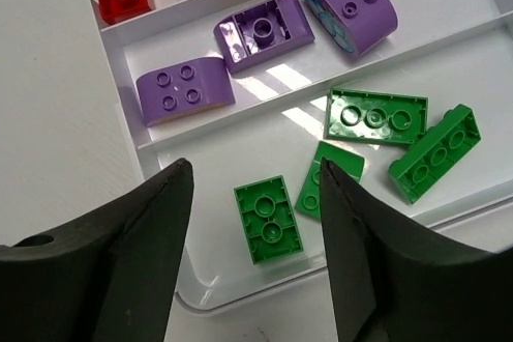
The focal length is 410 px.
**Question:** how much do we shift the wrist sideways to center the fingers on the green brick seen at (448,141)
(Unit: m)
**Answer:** Right 0.115 m.

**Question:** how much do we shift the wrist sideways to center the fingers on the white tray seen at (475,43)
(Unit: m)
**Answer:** Right 0.147 m.

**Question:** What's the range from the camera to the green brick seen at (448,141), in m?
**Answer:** About 0.250 m.

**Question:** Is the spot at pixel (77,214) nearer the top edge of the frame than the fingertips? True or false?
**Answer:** False.

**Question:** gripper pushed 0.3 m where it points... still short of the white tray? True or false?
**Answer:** False.

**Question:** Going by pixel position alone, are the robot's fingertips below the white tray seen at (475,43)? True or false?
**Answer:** True.

